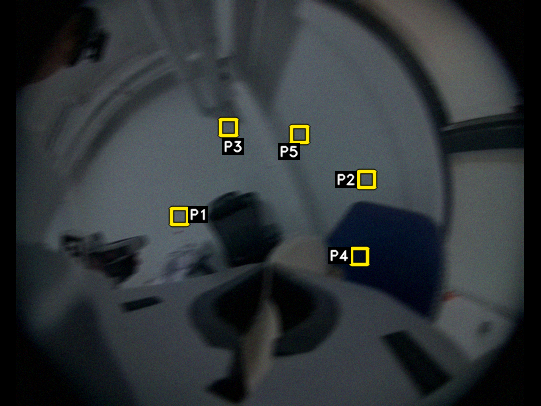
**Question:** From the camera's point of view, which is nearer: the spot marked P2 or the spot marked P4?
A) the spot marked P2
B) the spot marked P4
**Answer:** B

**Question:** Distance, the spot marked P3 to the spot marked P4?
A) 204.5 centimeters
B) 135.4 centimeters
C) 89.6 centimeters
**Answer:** B

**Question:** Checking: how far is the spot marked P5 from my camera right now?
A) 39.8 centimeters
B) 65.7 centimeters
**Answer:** B

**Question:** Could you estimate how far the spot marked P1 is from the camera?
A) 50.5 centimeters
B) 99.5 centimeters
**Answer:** B

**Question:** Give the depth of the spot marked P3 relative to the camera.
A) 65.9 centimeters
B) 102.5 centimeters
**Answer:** B

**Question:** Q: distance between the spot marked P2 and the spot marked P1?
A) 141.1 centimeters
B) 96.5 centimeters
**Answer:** A

